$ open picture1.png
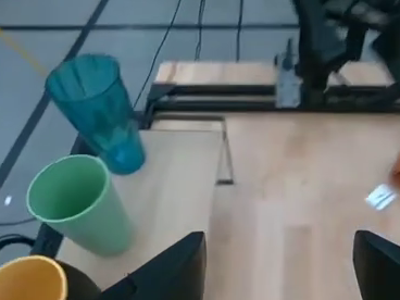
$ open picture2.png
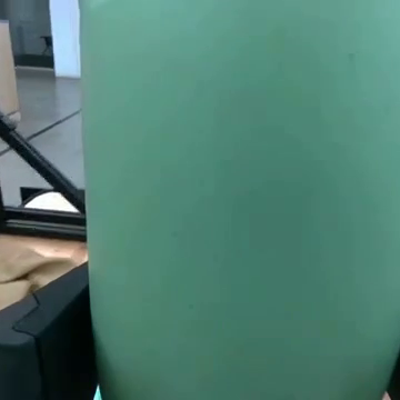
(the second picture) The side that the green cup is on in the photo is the right.
